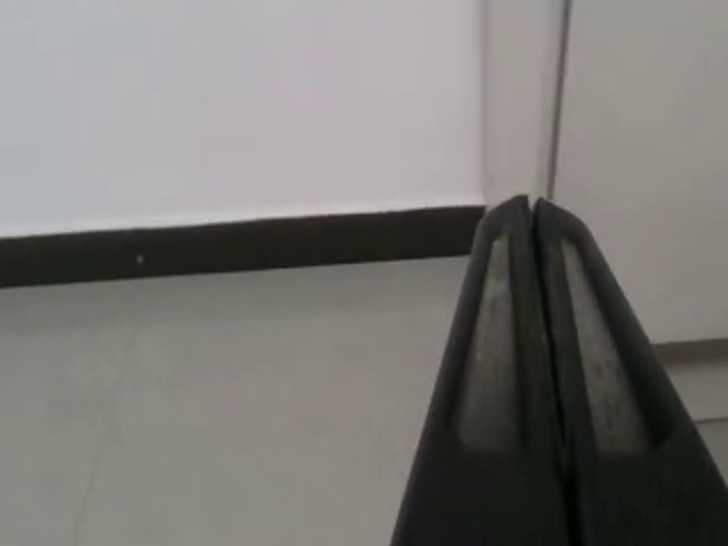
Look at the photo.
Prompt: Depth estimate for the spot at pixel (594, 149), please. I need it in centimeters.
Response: 42.8

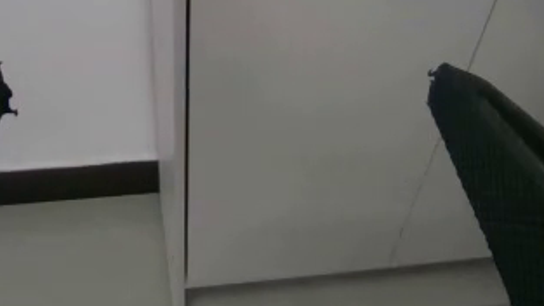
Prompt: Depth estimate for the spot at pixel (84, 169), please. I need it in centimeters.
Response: 78.4

